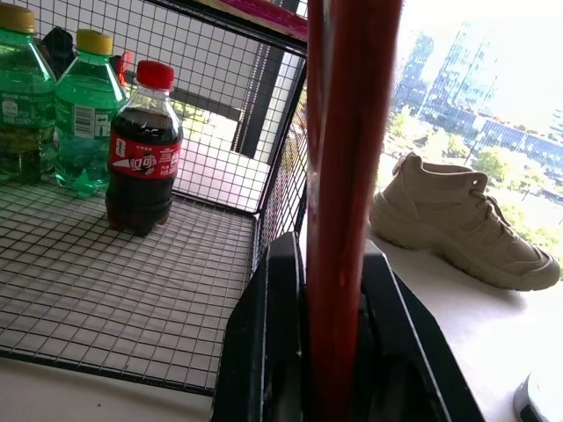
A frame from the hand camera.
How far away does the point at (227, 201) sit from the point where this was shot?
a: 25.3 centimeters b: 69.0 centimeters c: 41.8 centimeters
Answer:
c: 41.8 centimeters
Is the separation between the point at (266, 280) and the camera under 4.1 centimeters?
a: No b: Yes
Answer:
a: No
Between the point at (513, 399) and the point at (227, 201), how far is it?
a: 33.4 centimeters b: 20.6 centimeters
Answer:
a: 33.4 centimeters
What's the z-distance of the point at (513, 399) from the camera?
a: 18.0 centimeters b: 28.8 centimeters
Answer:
b: 28.8 centimeters
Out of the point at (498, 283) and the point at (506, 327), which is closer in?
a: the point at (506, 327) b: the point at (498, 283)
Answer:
a: the point at (506, 327)
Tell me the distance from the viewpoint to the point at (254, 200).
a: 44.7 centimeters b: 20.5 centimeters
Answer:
a: 44.7 centimeters
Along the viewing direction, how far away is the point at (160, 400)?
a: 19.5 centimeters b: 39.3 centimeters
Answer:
a: 19.5 centimeters
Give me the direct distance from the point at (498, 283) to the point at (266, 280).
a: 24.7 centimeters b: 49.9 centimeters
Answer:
b: 49.9 centimeters
